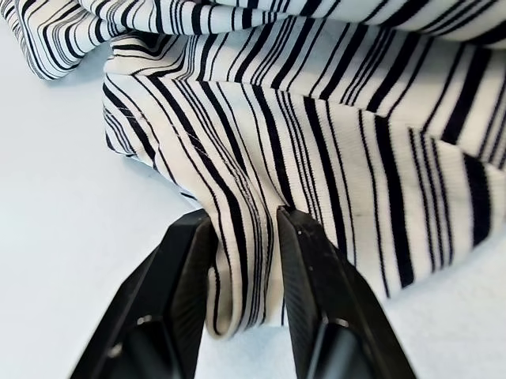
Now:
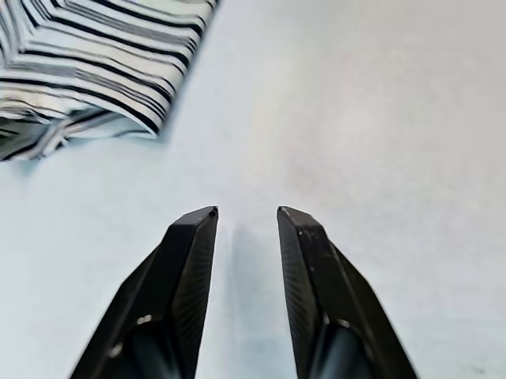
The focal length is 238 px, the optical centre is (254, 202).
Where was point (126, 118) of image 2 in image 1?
moved
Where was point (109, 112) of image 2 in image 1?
moved
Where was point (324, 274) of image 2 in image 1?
on the gripper
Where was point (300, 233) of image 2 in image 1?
on the gripper
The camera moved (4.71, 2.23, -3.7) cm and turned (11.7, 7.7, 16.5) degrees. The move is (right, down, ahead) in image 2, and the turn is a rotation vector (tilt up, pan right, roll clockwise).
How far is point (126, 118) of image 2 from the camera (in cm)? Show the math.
In image 1: it moved, so can't triangulate
Estimated depth ≈ 16.9 cm
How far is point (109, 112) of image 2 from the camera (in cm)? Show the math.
In image 1: it moved, so can't triangulate
Estimated depth ≈ 17.1 cm
